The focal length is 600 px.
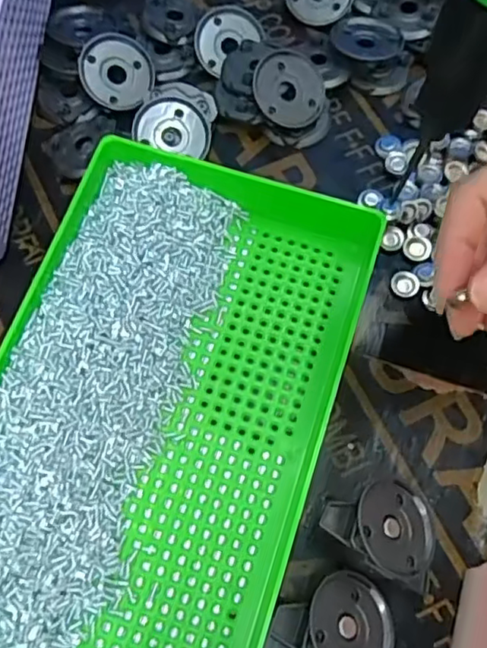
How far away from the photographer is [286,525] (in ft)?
0.859

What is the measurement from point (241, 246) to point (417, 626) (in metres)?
0.201

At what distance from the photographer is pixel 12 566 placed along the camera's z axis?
23.3 cm

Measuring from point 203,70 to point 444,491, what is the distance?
0.908ft

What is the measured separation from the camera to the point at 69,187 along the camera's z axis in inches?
13.40

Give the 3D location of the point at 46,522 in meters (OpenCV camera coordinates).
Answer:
(-0.082, 0.082, 0.239)

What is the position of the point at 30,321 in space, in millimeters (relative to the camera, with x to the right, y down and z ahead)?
(-98, -1, 273)

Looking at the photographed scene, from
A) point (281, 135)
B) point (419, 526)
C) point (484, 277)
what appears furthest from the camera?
point (281, 135)

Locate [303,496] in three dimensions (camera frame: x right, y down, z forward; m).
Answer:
(0.027, 0.079, 0.268)

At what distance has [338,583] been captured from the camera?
0.253 m

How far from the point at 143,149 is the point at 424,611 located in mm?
257

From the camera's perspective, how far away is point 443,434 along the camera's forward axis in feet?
0.959

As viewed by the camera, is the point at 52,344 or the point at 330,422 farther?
the point at 330,422

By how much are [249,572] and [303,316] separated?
0.125 meters

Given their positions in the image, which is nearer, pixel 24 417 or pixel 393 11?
pixel 24 417

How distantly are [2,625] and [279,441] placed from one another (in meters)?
0.140

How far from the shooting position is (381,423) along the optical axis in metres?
0.294

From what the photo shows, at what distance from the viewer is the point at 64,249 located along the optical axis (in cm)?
29.3

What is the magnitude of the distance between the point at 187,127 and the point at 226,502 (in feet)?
0.682

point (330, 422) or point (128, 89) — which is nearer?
point (330, 422)

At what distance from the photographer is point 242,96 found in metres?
0.350

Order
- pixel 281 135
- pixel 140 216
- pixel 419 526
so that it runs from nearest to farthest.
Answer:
pixel 419 526, pixel 140 216, pixel 281 135

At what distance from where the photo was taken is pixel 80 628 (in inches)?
9.45
